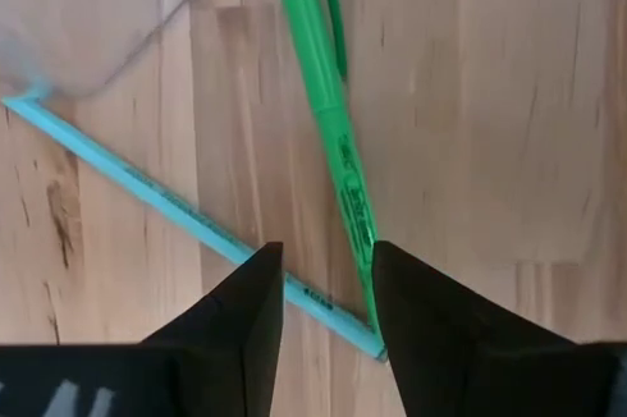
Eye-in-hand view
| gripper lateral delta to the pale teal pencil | left by 5.9 centimetres |
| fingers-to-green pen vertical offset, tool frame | up by 4.6 centimetres |
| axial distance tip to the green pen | 4.1 centimetres |
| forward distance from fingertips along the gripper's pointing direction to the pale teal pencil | 3.8 centimetres |
